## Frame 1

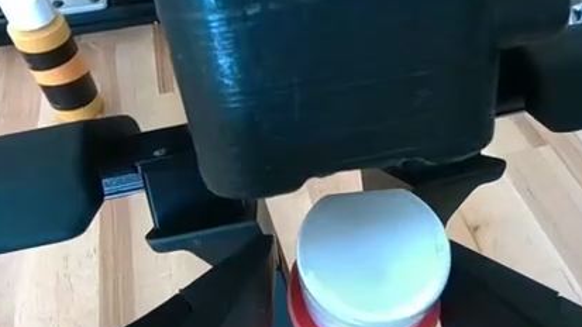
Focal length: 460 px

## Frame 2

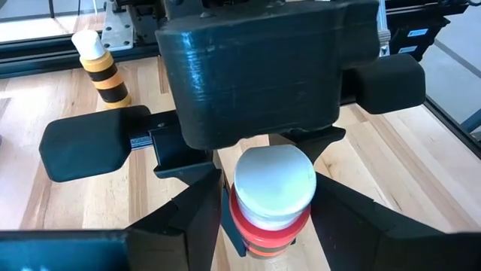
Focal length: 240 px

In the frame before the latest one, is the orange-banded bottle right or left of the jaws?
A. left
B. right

A

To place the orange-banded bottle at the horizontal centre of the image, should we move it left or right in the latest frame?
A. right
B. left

A

